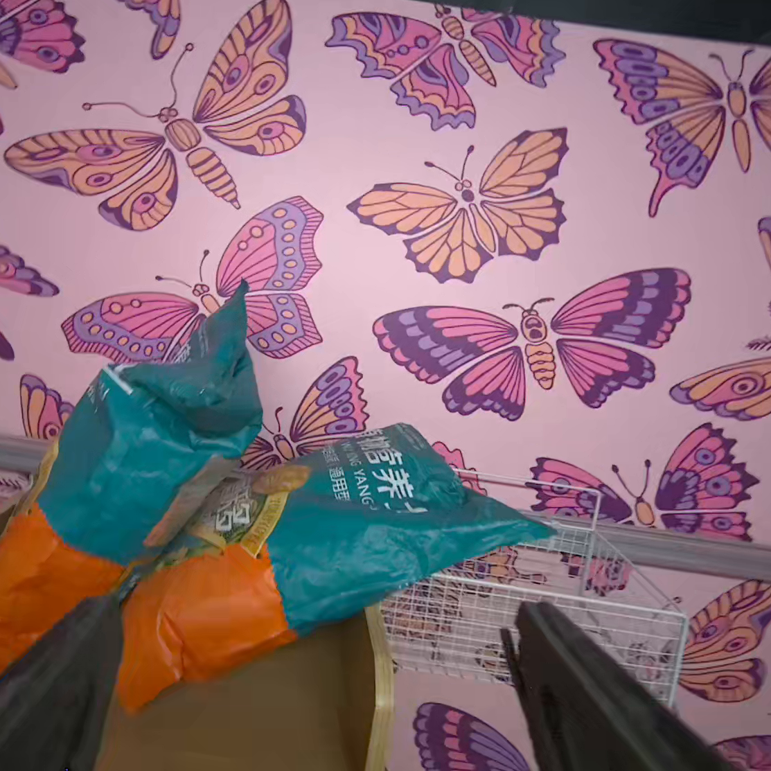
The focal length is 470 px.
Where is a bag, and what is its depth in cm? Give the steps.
Location: (158, 433)
Edge pixels: (49, 450), (160, 550)
Apparent size = √((160 - 49)² + (550 - 450)²) = 149 px
Real size ≈ 10.1 cm
Depth = focal length · real size / apparent size = 470 · 10.1 / 149 = 31.9 cm
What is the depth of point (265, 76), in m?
0.55
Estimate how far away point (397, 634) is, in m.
0.59
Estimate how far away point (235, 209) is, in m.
0.56
